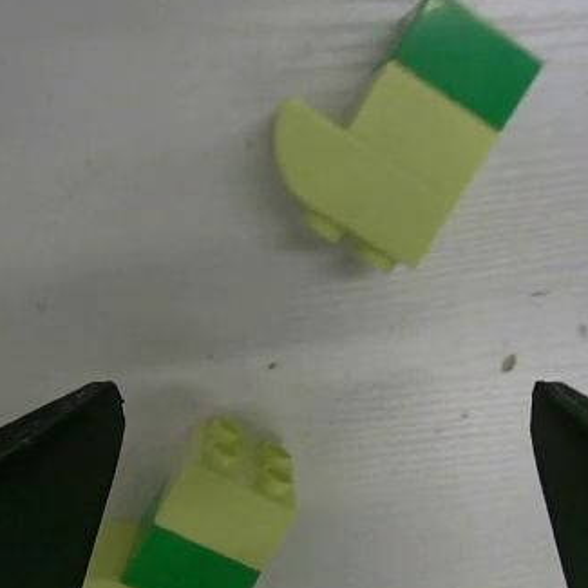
aligned with the green brick at (449, 47) within 20 millimetres? Yes or no?
=> no
How far is the green brick at (449, 47) from where the picture was taken?
=> about 162 millimetres
